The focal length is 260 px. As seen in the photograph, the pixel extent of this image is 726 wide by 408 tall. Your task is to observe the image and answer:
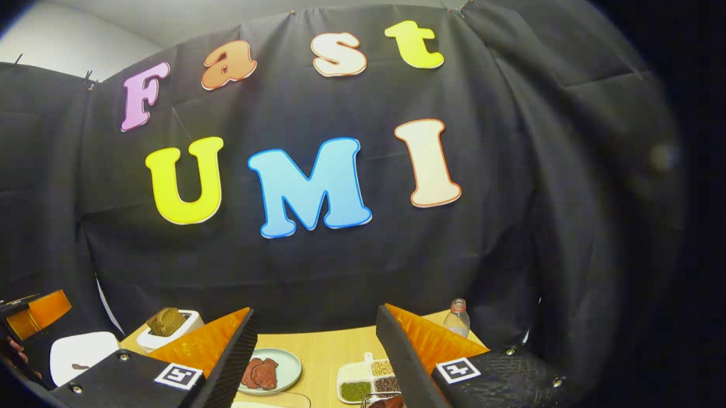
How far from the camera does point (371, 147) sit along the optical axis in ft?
2.58

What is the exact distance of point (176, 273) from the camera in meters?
0.67

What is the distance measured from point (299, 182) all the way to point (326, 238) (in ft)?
0.70

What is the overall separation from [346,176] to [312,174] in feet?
0.35

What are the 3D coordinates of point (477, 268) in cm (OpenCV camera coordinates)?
(40.8, 24.5, 78.5)

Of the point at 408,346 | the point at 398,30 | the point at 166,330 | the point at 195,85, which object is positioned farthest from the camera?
the point at 398,30

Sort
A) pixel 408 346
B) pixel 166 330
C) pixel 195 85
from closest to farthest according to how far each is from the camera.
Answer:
pixel 408 346
pixel 166 330
pixel 195 85

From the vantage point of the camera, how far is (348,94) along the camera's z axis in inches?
30.90

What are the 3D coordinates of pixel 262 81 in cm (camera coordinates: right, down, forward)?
(-33.0, -49.6, 73.9)

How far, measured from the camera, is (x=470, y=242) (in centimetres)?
78.9

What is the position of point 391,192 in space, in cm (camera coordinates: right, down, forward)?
(9.2, -4.0, 78.9)

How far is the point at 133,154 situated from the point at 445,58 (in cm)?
130.4

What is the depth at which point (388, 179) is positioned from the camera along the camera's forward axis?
0.79 metres

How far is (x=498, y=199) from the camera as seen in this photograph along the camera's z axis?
0.80 m

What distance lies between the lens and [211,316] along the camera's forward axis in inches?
27.39

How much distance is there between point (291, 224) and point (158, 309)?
0.68 metres

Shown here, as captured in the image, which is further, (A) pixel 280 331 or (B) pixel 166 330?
(A) pixel 280 331

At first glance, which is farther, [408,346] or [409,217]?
[409,217]

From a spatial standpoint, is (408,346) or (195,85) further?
(195,85)

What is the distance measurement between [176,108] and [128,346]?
102.9cm

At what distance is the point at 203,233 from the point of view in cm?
69.7

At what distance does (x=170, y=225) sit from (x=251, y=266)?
1.094 feet

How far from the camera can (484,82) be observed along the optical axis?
0.82m
